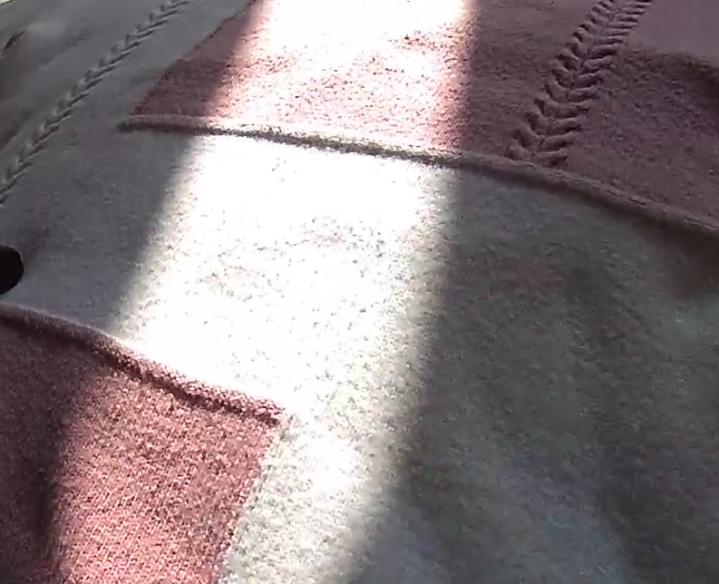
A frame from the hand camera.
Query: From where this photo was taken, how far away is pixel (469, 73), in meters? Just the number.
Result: 0.258
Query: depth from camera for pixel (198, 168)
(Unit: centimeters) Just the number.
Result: 25.0
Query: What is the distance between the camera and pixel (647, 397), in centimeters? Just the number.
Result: 16.8
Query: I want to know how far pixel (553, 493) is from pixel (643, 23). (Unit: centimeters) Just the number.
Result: 22.9
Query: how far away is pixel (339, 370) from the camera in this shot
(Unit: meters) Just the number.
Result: 0.187
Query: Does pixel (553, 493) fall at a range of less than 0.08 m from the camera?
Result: No.
